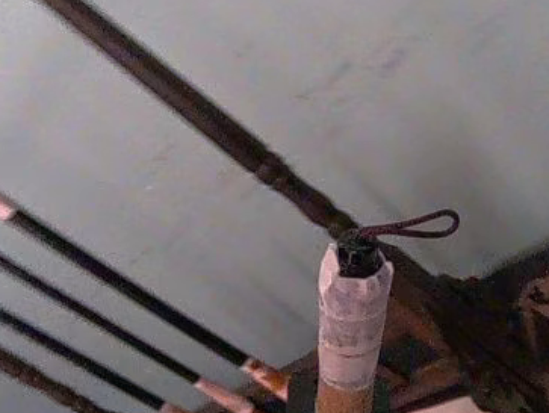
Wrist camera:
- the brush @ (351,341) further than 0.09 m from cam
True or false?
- true
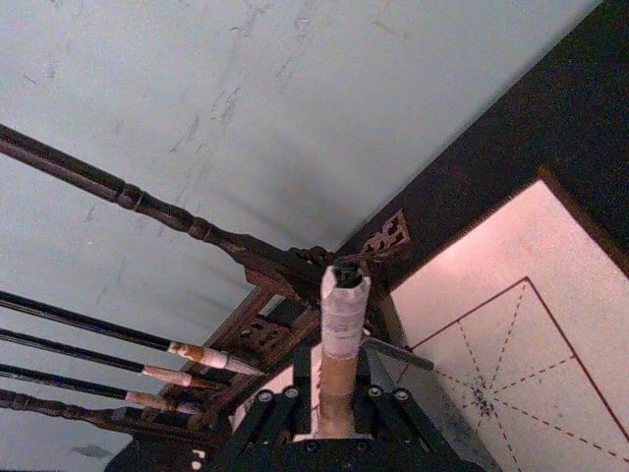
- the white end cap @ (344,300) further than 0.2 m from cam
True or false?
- false
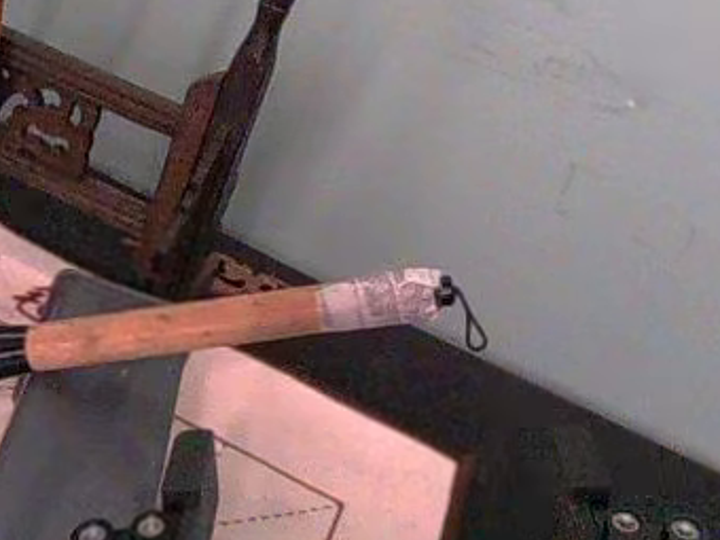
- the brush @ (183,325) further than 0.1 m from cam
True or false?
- true
